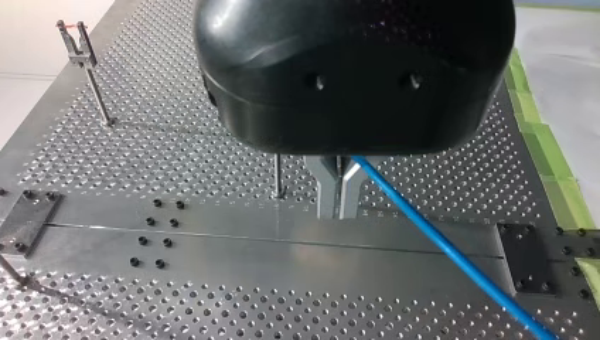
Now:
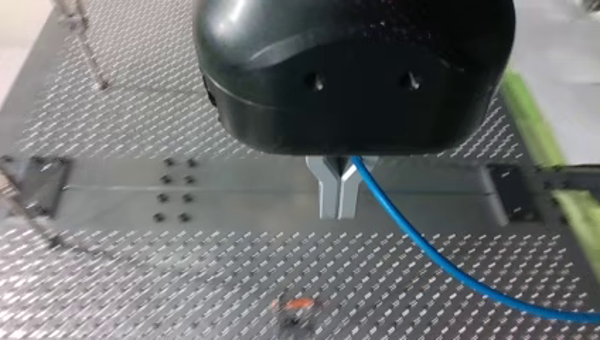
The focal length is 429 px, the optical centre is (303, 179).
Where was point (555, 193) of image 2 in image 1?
[578, 261]
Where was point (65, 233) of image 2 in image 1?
[38, 272]
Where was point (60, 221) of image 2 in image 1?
[35, 260]
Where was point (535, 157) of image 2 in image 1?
[557, 218]
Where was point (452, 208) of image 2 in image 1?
[454, 272]
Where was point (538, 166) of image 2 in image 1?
[559, 228]
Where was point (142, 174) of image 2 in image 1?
[128, 215]
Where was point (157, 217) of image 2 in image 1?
[134, 261]
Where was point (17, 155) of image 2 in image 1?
[12, 188]
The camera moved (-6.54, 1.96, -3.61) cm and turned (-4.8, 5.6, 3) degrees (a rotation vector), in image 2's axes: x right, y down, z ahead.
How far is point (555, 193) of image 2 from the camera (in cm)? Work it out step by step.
Same point in image 1: (578, 261)
Lens distortion: small
With the camera's turn undone = (578, 261) rotated by (4.8, -5.6, -3) degrees = (522, 208)
Shift in x = 522 − 555 = -33 px
Pixels from centre = 522 − 303 = 219 px
Depth = (focal length × move right − pixels from centre × move ahead) / shift = (429 × (-6.54) − 219 × (-3.61)) / (-33) = (-2805.66 − (-790.59)) / (-33) = -2015.07 / (-33) = 61.1 cm
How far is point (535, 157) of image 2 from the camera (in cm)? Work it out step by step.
Same point in image 1: (557, 218)
Lens distortion: small
With the camera's turn undone = (557, 218) rotated by (4.8, -5.6, -3) degrees = (503, 169)
Shift in x = 503 − 535 = -32 px
Pixels from centre = 503 − 303 = 200 px
Depth = (focal length × move right − pixels from centre × move ahead) / shift = (429 × (-6.54) − 200 × (-3.61)) / (-32) = (-2805.66 − (-722)) / (-32) = -2083.66 / (-32) = 65.1 cm
